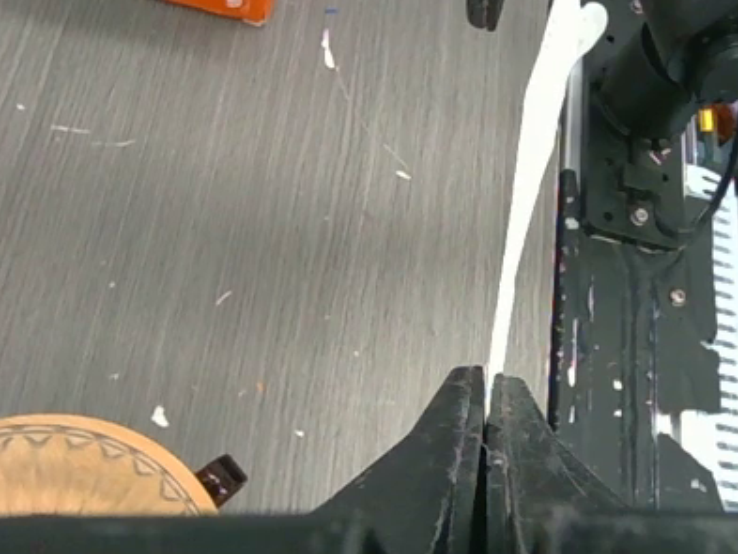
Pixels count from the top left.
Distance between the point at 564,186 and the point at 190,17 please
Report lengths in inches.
9.3 inches.

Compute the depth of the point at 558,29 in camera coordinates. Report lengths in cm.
15.4 centimetres.

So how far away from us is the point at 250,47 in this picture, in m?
0.476 metres.

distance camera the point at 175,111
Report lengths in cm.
44.9 centimetres.

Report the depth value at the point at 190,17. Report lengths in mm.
474 millimetres.

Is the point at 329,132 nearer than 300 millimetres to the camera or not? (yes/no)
No.

